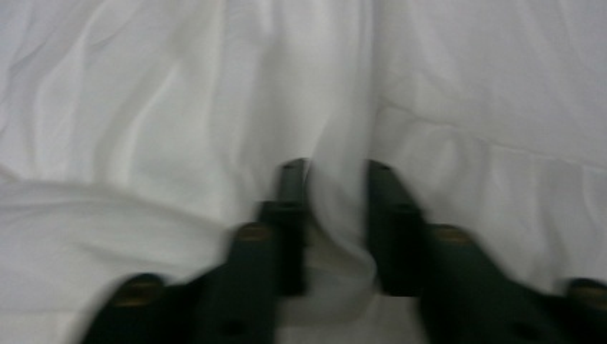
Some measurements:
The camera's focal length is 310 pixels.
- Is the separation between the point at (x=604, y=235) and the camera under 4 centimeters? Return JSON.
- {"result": false}
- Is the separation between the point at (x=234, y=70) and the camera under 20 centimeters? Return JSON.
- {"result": true}
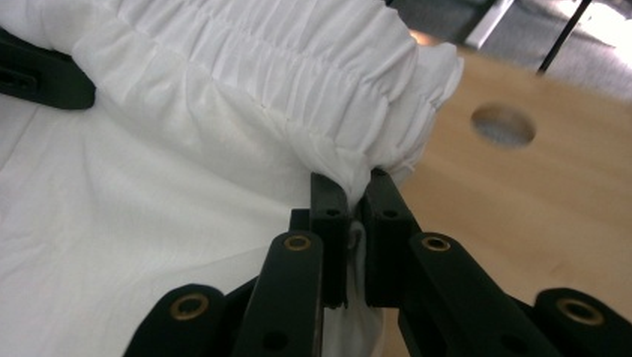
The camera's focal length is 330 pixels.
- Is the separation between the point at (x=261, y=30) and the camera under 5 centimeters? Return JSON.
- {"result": false}
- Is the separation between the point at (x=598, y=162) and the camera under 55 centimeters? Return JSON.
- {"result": true}
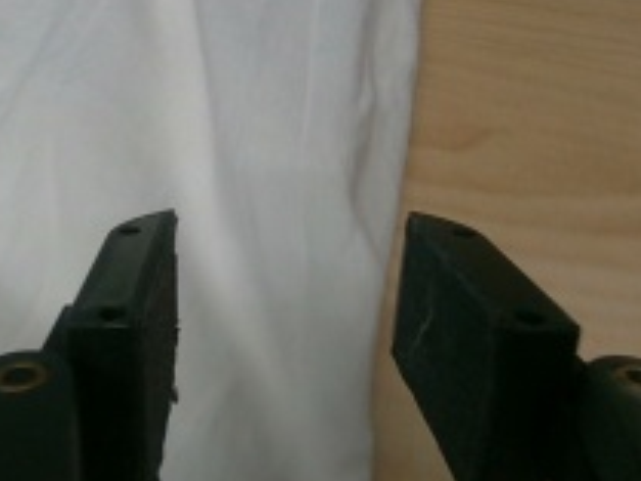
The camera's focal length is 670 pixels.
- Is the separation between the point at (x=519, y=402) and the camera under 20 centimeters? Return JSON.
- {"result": true}
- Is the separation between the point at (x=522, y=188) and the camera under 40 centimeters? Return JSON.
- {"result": true}
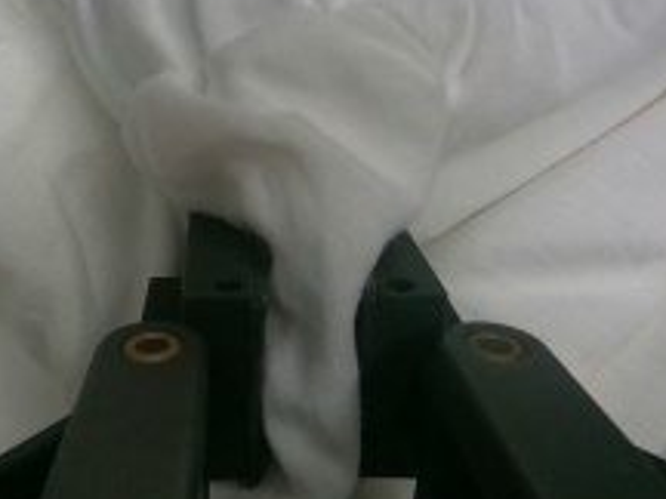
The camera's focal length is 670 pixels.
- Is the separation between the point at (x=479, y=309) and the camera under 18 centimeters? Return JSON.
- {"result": true}
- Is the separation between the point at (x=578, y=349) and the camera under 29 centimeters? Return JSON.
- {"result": true}
